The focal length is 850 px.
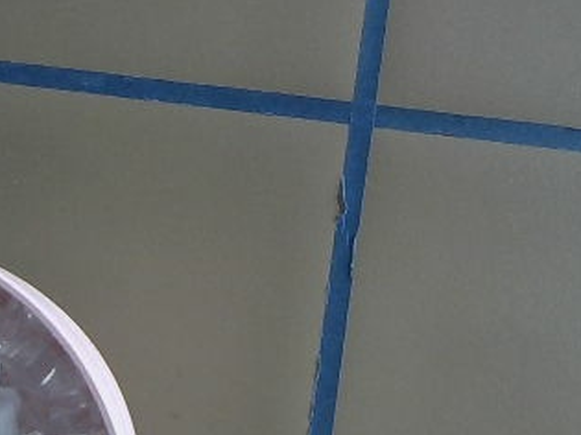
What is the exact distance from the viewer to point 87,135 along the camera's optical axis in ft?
1.25

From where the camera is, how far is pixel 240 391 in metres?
0.38

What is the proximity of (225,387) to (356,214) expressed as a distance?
0.09 metres

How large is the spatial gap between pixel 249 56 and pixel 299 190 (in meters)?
0.06

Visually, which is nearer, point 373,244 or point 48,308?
point 48,308

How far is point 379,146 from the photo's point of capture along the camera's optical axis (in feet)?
1.22

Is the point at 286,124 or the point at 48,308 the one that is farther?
the point at 286,124

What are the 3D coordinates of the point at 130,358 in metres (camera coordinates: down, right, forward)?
(0.062, -0.070, 0.379)

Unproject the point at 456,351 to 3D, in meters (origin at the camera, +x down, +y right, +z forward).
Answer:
(0.057, 0.071, 0.367)

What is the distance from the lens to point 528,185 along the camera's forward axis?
36.5cm

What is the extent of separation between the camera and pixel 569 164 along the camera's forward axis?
363 millimetres

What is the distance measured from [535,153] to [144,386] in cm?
19.8

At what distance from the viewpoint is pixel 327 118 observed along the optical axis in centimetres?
37.3

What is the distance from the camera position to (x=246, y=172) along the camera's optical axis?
14.79 inches

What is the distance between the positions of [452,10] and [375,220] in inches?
3.87

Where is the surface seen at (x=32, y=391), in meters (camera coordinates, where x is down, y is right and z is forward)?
(0.066, -0.098, 0.331)

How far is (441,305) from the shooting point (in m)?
0.37

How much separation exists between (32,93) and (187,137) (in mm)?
74

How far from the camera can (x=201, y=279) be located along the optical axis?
14.84 inches

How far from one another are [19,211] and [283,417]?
148 millimetres

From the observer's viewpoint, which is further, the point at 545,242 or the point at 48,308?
the point at 545,242
